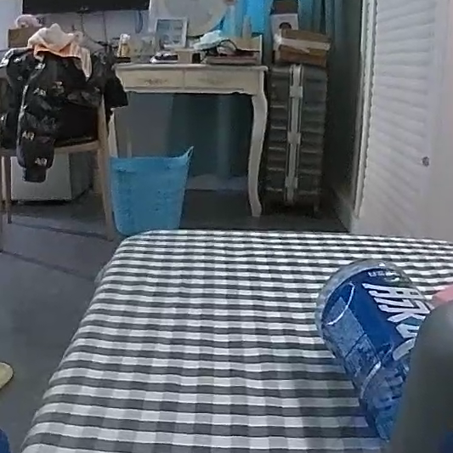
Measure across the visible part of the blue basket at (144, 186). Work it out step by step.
Real span: about 29.7 cm
Edges: (111, 197), (184, 188)
Span in the image = sqrt((184 - 111)^2 + (197 - 188)^2) = 74 px
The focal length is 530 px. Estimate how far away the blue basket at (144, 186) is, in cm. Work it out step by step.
Depth = focal length * real span / span in the image = 530 * 29.7 / 74 = 212.7 cm
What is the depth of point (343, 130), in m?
2.45
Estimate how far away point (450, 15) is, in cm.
109.3
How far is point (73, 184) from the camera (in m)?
2.56
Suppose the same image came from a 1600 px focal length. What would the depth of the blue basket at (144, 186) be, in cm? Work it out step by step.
Depth = focal length * real span / span in the image = 1600 * 29.7 / 74 = 642.2 cm
